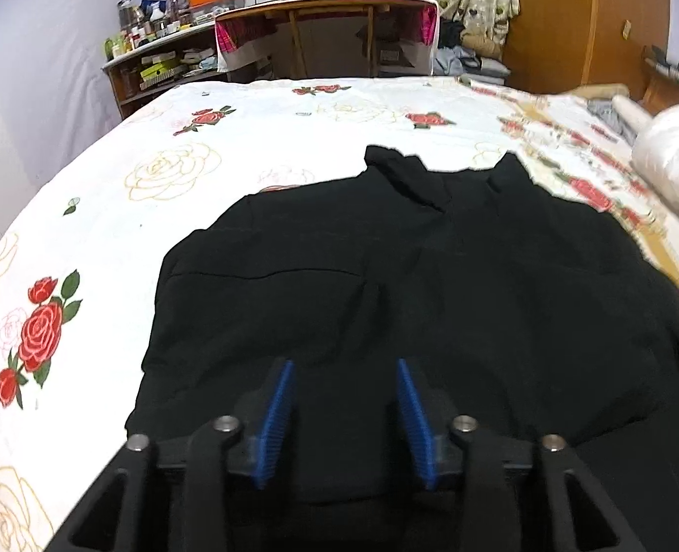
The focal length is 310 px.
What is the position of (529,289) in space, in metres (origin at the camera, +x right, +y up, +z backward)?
(0.137, -0.009, -0.191)

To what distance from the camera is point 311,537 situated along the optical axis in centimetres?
11.7

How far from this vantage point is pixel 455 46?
1.102 m

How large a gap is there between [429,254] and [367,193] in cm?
9.8

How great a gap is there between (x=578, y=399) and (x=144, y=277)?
0.391m

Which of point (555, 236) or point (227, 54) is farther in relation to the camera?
point (227, 54)

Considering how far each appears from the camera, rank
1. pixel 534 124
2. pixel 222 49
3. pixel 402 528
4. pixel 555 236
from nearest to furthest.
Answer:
pixel 402 528 → pixel 555 236 → pixel 534 124 → pixel 222 49

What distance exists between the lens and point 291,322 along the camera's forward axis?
181mm

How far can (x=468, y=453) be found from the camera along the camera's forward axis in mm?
62

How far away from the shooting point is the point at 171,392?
15.3cm

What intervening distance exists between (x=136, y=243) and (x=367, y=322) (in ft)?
1.008

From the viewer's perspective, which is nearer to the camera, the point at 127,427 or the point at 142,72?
the point at 127,427

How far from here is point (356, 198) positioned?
27.9 cm

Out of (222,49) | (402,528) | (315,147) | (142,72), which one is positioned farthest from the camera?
(142,72)

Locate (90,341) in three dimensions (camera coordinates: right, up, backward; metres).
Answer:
(-0.245, -0.062, -0.224)

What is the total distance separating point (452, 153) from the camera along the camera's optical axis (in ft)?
1.474

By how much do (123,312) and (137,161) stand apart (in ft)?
1.243

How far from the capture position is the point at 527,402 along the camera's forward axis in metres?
0.140

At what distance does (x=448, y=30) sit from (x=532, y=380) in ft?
5.220

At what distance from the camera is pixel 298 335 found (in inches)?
6.98

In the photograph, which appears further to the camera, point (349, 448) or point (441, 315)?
point (441, 315)

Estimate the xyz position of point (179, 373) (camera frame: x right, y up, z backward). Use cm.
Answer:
(-9.6, -5.8, -16.0)

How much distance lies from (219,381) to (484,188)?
11.98 inches
